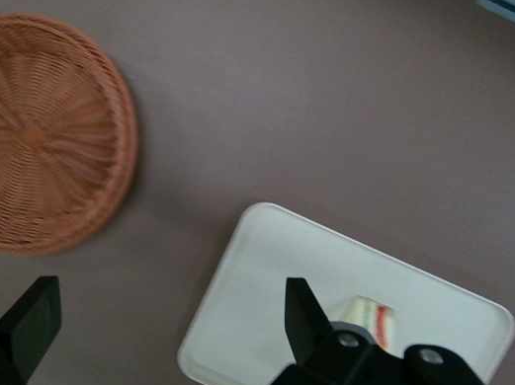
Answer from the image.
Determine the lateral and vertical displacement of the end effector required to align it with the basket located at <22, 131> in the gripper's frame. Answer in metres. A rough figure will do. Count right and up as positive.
-0.23, 0.03
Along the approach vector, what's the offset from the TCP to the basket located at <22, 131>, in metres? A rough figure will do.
0.35
